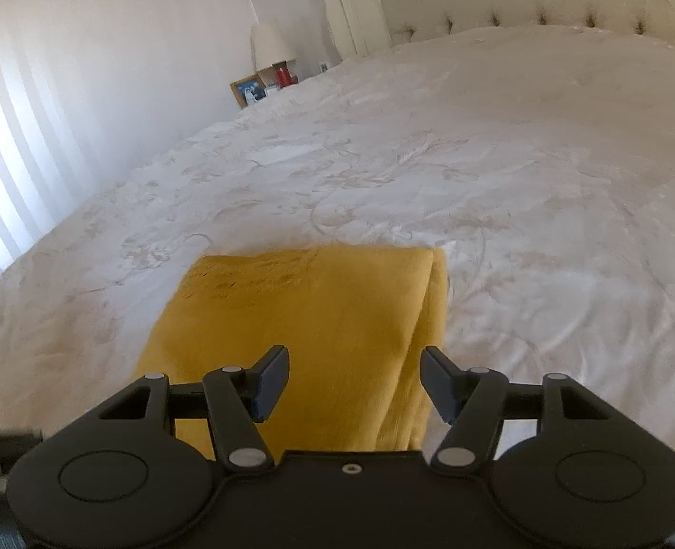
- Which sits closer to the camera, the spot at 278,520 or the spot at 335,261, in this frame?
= spot at 278,520
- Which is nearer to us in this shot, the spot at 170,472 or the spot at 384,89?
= spot at 170,472
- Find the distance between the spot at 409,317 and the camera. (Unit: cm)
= 19.7
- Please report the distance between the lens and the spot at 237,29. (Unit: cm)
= 130.5
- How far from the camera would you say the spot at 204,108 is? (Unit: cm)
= 135.1
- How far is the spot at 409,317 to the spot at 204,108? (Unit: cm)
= 151.5
